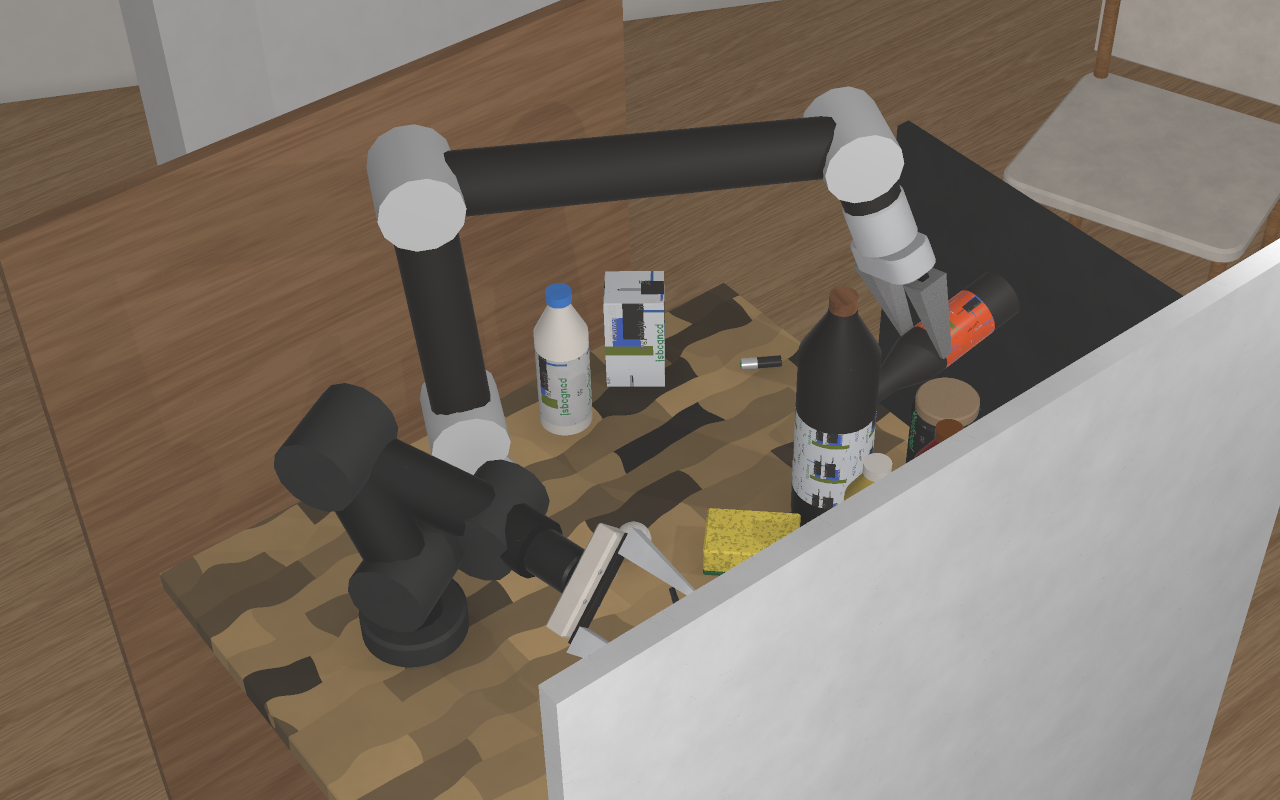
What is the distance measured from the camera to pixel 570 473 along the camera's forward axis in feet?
7.218

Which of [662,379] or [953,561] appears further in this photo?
[662,379]

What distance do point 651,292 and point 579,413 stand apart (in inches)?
6.55

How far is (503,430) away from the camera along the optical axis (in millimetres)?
2042

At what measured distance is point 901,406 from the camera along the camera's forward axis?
280.8 centimetres

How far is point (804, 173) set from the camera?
198.5 centimetres

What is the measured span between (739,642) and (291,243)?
1119 millimetres

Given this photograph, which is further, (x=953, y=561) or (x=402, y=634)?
(x=402, y=634)

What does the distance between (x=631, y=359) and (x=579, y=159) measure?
1.436 ft

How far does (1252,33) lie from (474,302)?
5.412 feet

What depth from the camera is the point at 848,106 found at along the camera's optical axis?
78.85 inches

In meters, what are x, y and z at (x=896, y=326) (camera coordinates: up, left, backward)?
(0.085, -0.296, -2.181)

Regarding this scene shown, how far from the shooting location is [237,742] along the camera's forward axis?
269.4 centimetres

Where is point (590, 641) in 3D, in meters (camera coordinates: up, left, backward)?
(-0.244, 0.050, -1.904)

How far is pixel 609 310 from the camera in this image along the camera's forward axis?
7.299 feet

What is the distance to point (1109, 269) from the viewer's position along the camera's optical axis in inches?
90.83

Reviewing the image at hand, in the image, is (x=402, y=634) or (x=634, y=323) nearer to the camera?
(x=402, y=634)
